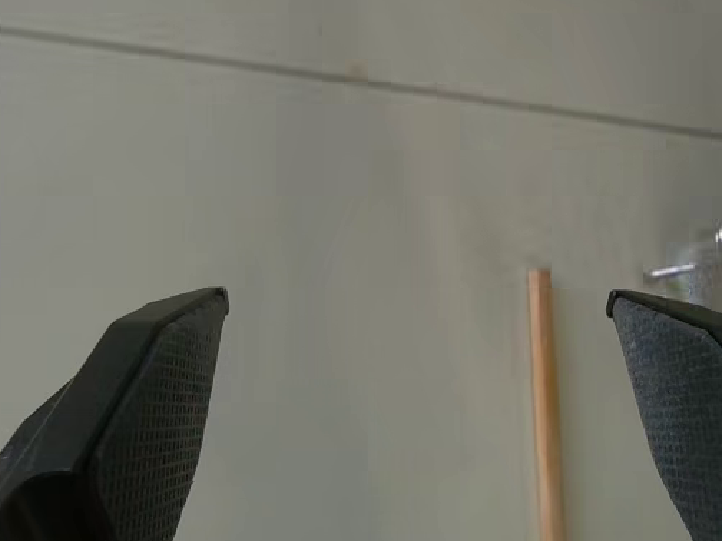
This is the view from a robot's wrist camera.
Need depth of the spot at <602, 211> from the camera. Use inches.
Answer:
Close to 9.3 inches.
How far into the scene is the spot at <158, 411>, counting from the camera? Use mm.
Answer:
72 millimetres.
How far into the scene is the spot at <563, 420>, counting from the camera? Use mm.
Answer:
Close to 205 millimetres.
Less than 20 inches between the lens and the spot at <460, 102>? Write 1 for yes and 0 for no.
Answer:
1
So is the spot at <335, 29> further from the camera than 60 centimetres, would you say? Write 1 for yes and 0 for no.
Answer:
0
